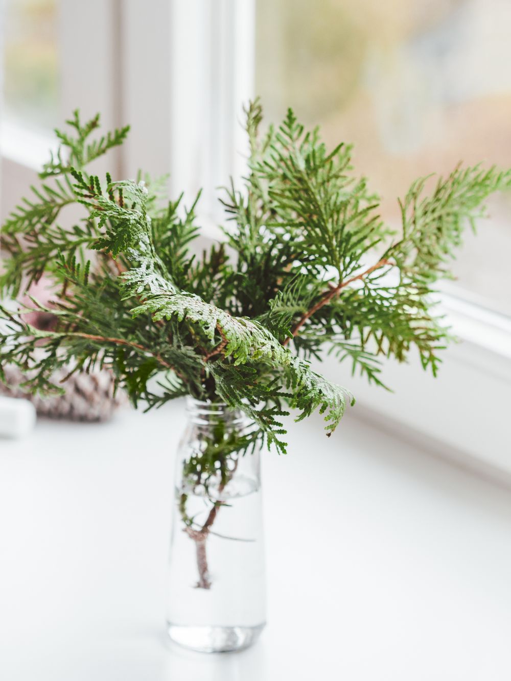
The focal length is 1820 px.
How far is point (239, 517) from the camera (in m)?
1.061
